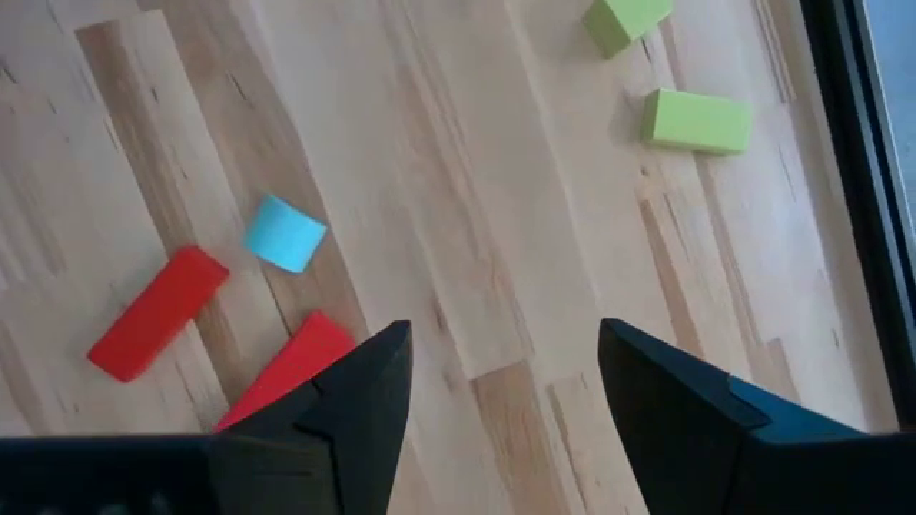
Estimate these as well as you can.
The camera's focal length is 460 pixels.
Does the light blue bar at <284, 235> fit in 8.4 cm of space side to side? yes
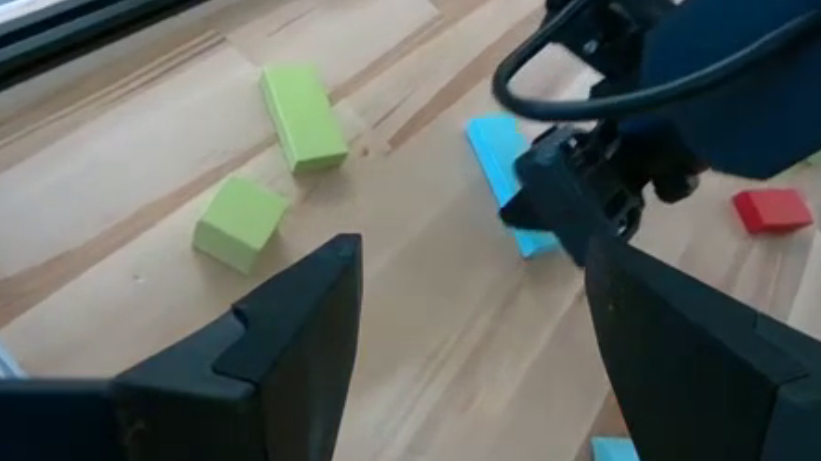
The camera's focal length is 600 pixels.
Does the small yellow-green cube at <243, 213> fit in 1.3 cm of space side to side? no
